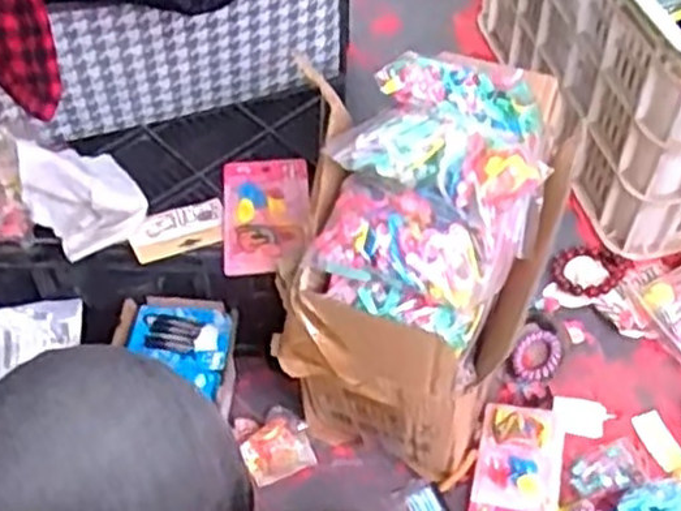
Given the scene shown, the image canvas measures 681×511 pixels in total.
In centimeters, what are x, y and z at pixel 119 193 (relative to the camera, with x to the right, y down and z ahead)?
(-19.9, -5.6, 79.9)

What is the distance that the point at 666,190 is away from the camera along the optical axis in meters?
0.942

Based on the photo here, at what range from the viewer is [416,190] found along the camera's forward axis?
27.02 inches

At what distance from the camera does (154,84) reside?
0.839 m

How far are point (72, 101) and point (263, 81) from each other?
18.8 cm

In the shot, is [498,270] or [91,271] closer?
[498,270]

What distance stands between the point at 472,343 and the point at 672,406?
0.339m

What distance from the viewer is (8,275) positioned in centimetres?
84.0

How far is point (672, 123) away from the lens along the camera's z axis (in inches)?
34.15

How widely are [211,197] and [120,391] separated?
50.1 centimetres

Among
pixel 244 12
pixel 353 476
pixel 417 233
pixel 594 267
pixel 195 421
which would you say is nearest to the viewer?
pixel 195 421

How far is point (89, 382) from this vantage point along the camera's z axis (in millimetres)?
376

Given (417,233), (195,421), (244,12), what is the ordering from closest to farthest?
(195,421), (417,233), (244,12)

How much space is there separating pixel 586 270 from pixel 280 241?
15.75 inches

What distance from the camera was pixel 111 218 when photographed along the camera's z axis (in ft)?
2.629

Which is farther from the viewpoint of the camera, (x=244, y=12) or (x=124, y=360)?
(x=244, y=12)

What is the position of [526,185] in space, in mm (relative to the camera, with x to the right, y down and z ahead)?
(147, -55, 688)

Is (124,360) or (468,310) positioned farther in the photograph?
(468,310)

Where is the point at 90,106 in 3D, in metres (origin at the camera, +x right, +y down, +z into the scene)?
(-0.238, -0.142, 0.846)

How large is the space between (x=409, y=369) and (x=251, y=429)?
242 mm

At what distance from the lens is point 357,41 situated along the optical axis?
4.492ft

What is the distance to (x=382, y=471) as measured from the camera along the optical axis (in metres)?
0.871

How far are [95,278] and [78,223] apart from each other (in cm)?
6.6
